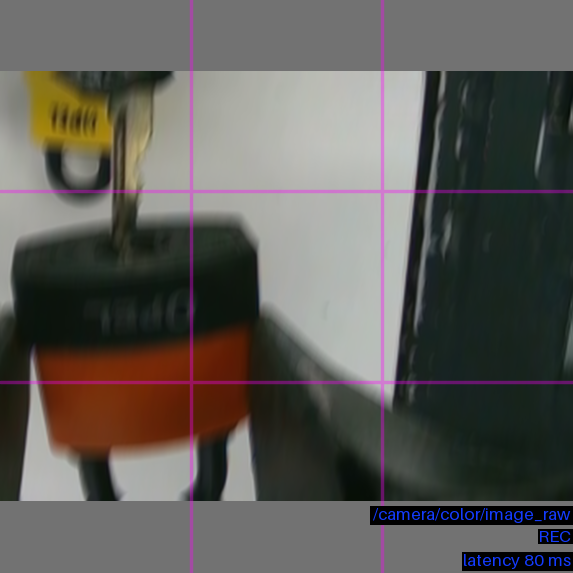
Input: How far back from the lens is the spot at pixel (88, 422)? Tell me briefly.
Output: Roughly 5.2 in from the viewpoint.
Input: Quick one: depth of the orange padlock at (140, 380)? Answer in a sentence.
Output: It's 5.1 in away.
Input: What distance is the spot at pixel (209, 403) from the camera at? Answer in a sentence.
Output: That's 5.4 in.
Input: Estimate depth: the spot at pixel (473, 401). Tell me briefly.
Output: 13.2 in, roughly.
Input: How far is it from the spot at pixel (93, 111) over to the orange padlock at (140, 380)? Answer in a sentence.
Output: I'd say 7.6 in.
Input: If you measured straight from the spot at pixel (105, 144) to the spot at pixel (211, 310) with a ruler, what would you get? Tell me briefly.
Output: Looks like 7.6 in.
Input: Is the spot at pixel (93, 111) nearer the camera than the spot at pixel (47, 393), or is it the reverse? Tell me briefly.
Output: The spot at pixel (47, 393), I think.
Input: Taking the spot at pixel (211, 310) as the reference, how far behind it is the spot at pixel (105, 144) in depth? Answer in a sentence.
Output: The spot at pixel (105, 144) is farther by 6.6 in.
